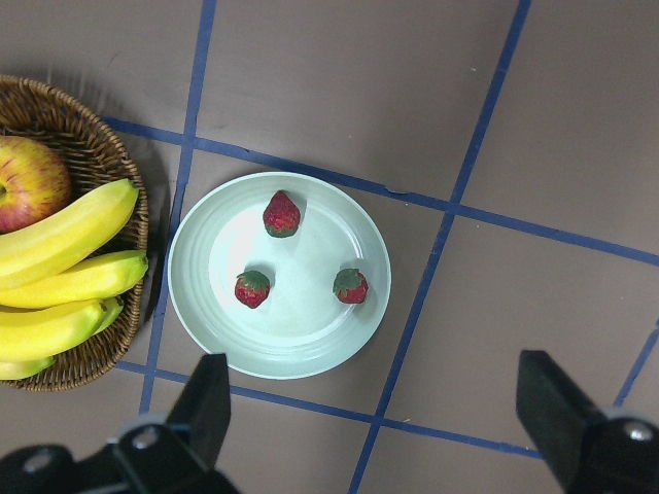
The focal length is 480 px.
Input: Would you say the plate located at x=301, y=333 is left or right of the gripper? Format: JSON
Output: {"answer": "left"}
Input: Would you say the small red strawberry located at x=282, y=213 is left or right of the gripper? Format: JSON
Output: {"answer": "left"}
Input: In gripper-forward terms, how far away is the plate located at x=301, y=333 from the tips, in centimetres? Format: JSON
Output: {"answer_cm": 28.5}
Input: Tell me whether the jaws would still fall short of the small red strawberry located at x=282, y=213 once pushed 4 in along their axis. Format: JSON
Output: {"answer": true}
